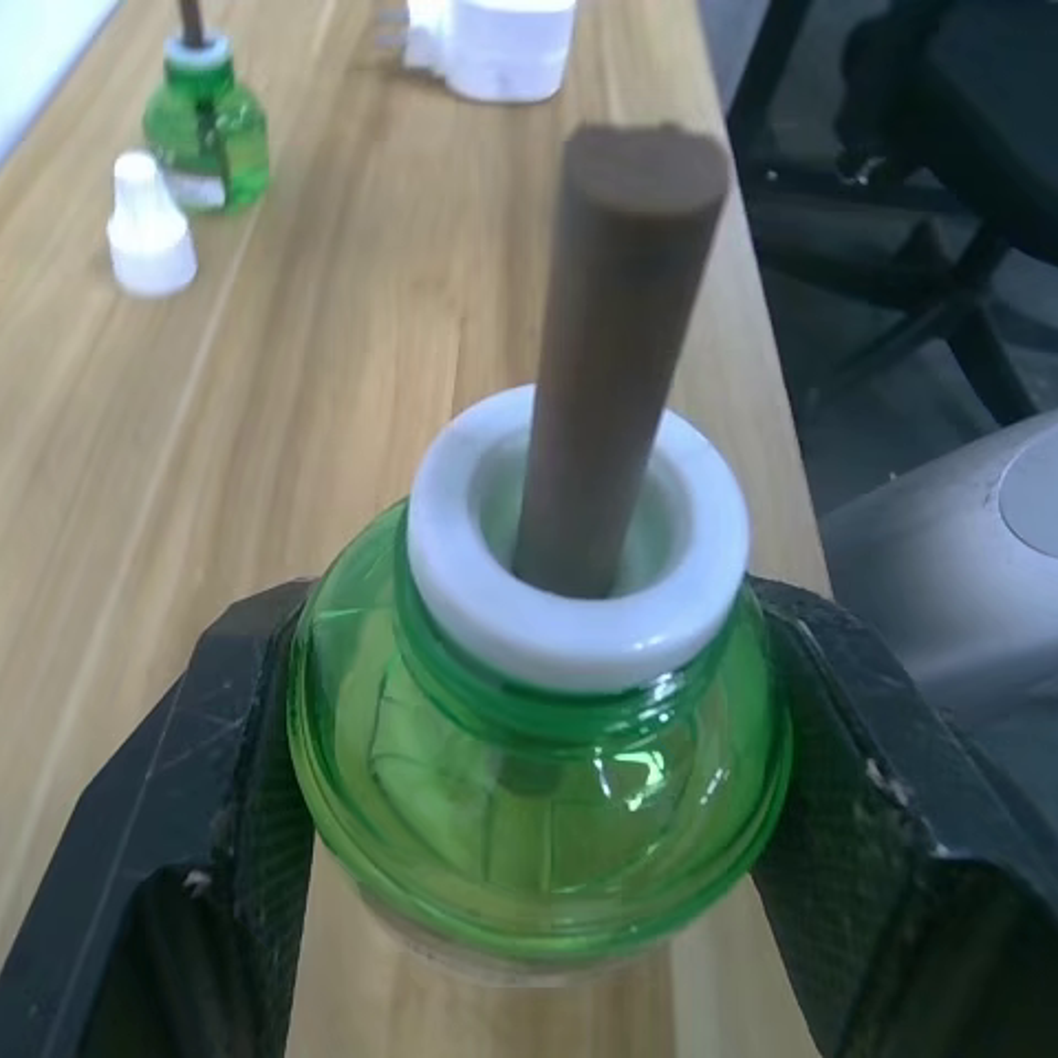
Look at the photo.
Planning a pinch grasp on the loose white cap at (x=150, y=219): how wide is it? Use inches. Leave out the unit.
0.9
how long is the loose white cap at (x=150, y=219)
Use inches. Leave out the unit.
1.6
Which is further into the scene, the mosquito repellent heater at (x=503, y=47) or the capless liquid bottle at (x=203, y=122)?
mosquito repellent heater
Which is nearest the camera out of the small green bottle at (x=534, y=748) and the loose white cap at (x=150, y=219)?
small green bottle
